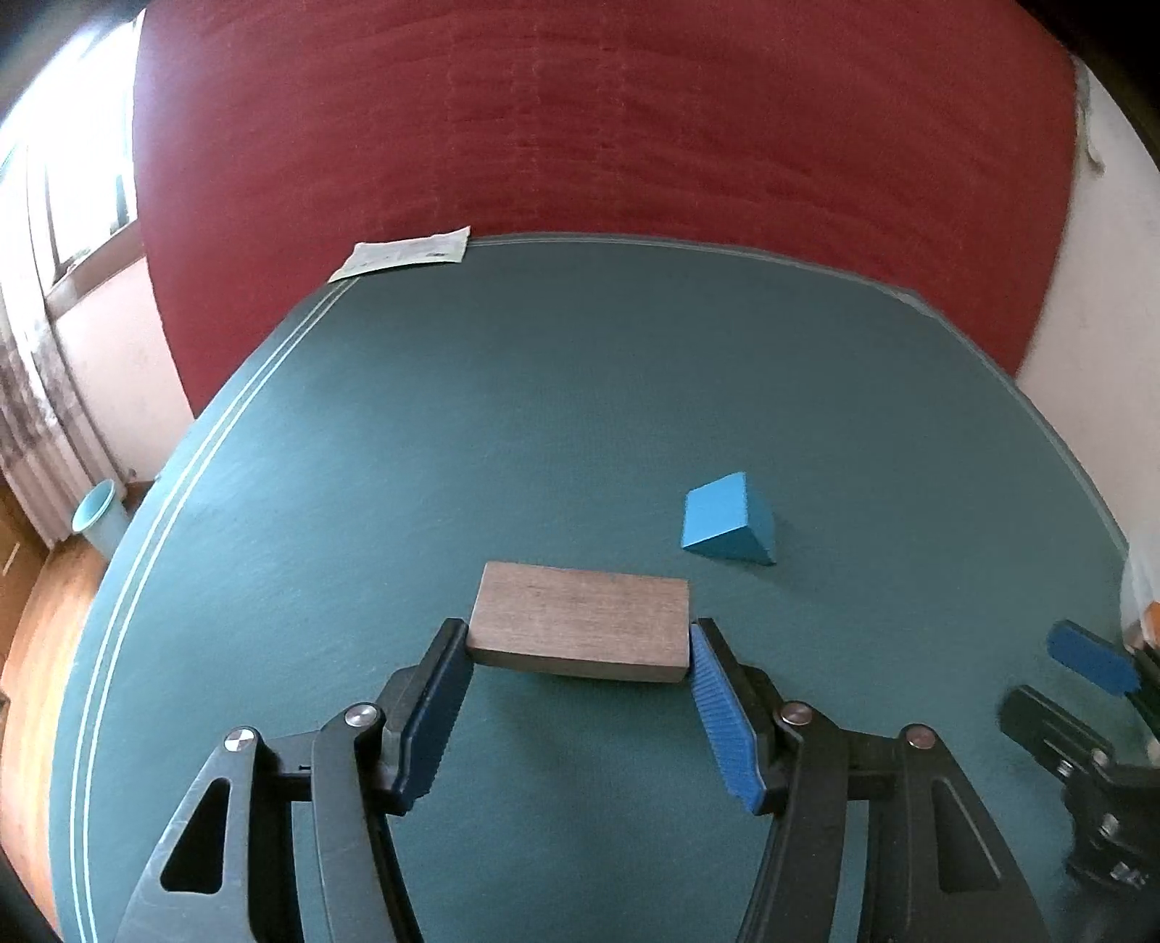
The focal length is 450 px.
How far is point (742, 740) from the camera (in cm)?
7.0
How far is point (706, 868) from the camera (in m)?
0.085
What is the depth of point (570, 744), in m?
0.110
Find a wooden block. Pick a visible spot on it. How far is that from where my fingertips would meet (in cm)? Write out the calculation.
Where the fingertips would meet: at (587, 617), depth ~ 13.1 cm
Wooden block: at (581, 623), depth ~ 11.2 cm
Ahead = object depth - fingertip depth = 11.2 - 13.1 = -1.9 cm
Right of the fingertips ~ -0.1 cm
Down from the fingertips ~ -0.3 cm
Total distance = sqrt(ahead**2 + right**2 + down**2) = sqrt((-1.9)**2 + (-0.1)**2 + (-0.3)**2) = 1.9 cm
